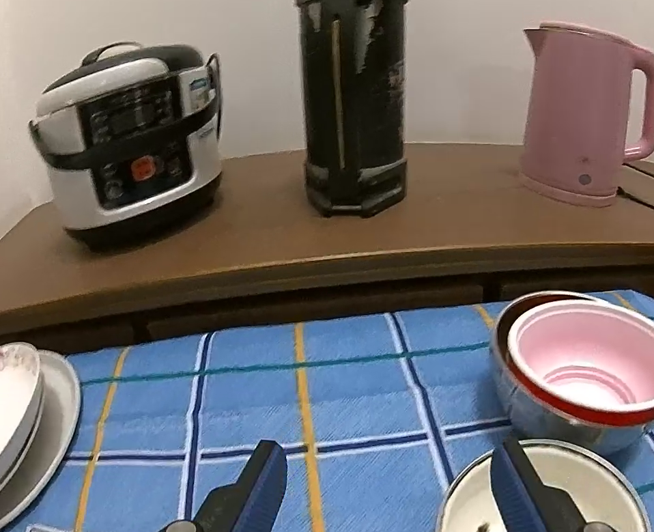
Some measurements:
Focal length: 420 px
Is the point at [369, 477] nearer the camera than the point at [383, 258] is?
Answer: Yes
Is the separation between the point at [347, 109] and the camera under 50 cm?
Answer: Yes
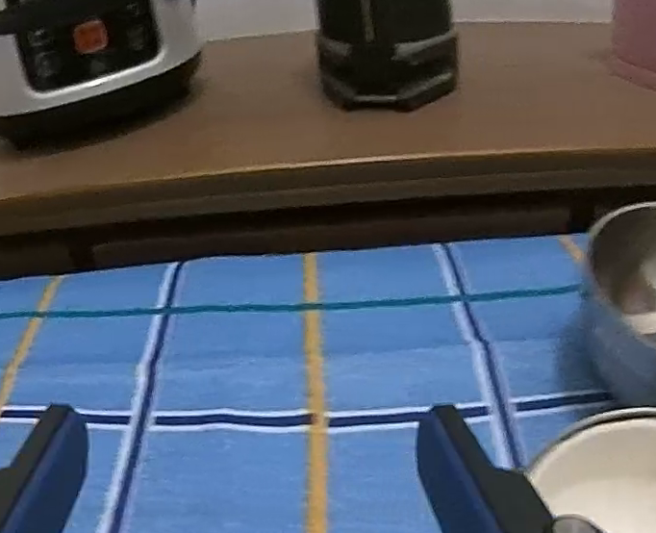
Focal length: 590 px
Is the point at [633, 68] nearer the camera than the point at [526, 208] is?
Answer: No
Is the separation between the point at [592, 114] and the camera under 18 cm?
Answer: No
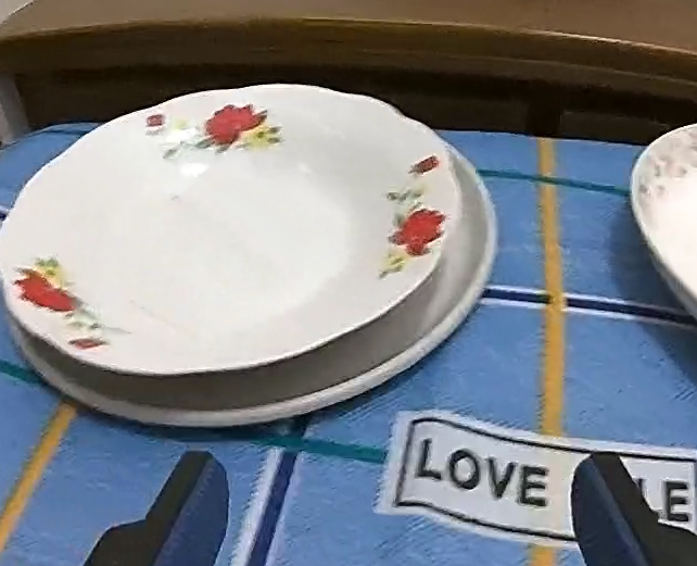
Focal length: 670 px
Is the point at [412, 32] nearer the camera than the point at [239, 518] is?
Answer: No
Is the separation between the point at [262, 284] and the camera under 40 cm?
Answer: Yes
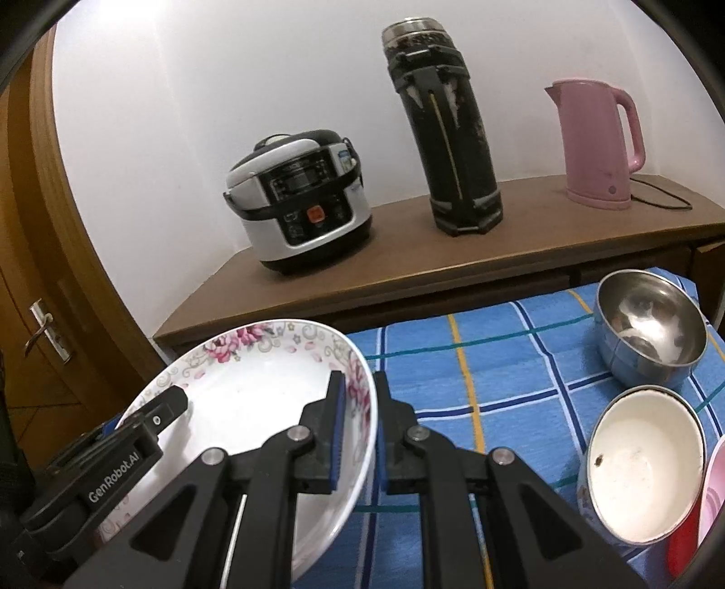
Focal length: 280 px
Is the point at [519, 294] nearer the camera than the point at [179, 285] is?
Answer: Yes
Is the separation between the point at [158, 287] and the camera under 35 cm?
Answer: No
